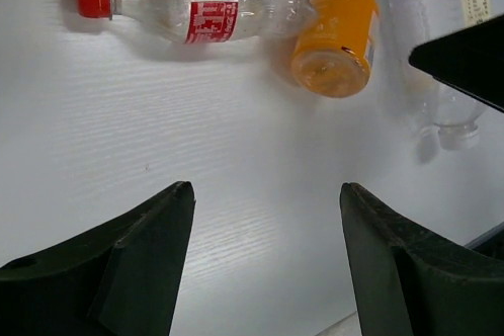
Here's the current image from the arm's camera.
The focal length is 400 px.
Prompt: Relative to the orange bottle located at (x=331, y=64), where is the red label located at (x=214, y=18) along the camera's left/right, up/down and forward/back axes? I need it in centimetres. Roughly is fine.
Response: left by 8, up by 2 and back by 5

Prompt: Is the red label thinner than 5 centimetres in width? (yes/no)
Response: yes

